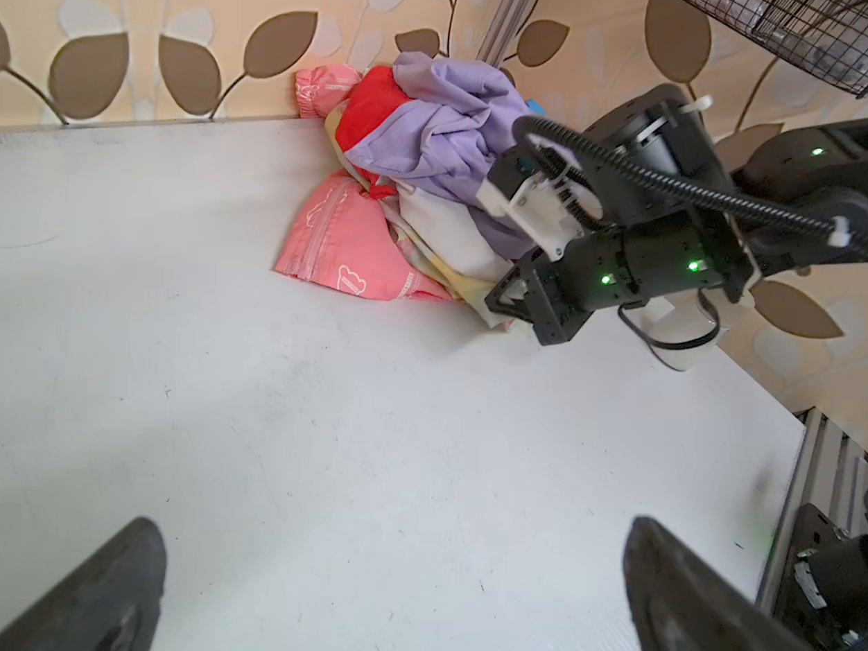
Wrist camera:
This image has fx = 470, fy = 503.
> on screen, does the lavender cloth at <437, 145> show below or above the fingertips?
In the shot, the lavender cloth at <437, 145> is above the fingertips.
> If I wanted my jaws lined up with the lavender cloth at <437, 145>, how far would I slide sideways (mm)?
The left/right displacement of the lavender cloth at <437, 145> relative to the tool tip is 46 millimetres to the right.
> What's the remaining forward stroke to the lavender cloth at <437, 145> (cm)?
Along the tool axis, the lavender cloth at <437, 145> sits beyond the tool tip by 41.2 centimetres.
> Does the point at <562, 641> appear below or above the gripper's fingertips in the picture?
The point at <562, 641> appears below the gripper's fingertips in the picture.
